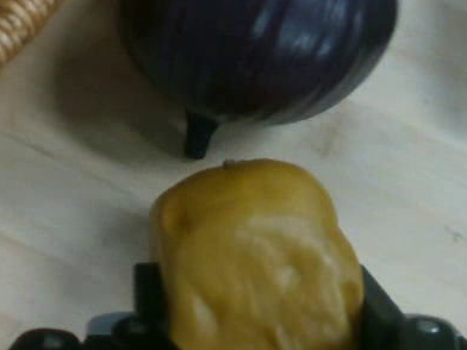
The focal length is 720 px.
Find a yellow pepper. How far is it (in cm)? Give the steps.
Location: (263, 274)
Edges: (165, 287), (363, 285)
Span in the image = sqrt((363 - 165)^2 + (287 - 285)^2) = 198 px
Physical span: about 4.3 cm
Distance from the camera = focal length * physical span / span in the image = 720 * 4.3 / 198 = 15.6 cm
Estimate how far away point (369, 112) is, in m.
0.254
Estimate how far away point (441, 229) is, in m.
0.250
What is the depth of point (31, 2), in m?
0.177
